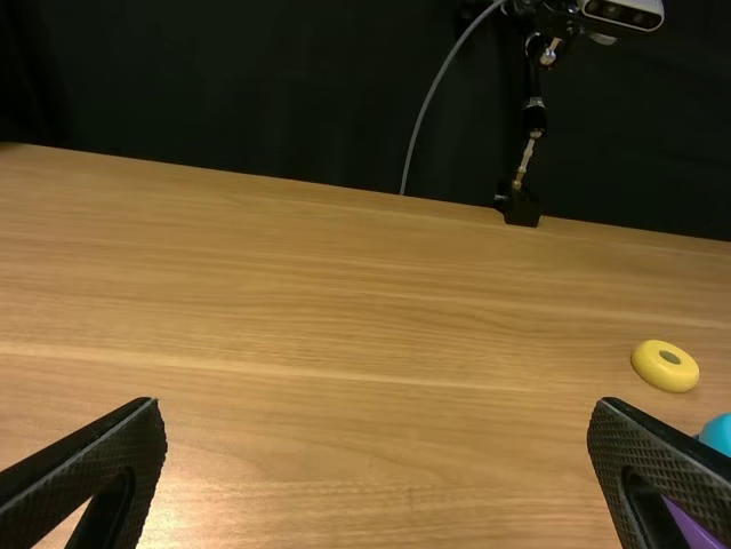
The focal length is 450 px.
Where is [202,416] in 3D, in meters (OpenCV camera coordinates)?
(-0.099, 0.086, 0.266)

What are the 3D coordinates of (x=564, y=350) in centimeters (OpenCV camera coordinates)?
(16.9, 6.7, 38.4)

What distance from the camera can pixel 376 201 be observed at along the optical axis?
58.6 centimetres

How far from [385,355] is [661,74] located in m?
0.627

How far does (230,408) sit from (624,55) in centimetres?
70.2

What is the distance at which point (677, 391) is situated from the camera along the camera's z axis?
0.355 metres

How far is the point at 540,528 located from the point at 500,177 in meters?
0.553

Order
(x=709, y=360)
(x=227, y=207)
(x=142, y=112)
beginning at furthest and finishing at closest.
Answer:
(x=142, y=112) > (x=227, y=207) > (x=709, y=360)

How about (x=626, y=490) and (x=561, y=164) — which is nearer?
(x=626, y=490)

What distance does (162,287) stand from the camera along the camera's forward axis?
0.362 m

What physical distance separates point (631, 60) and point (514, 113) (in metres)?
0.182

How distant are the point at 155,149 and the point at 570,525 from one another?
682mm

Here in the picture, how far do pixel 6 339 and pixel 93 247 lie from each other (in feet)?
0.400

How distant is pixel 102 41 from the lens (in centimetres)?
58.9

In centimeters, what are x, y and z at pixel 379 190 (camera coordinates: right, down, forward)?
(1.7, -12.9, 70.6)

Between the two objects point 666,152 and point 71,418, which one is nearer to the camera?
point 71,418

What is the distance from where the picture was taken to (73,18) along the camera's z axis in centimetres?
57.4

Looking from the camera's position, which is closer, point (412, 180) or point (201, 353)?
point (201, 353)

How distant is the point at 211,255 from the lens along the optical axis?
0.414m

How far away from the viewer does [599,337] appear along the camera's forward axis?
40.8cm

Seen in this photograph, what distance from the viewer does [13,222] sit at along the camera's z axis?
0.403m

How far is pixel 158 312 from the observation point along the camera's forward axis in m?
0.336

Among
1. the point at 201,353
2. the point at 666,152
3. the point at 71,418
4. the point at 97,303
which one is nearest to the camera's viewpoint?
the point at 71,418
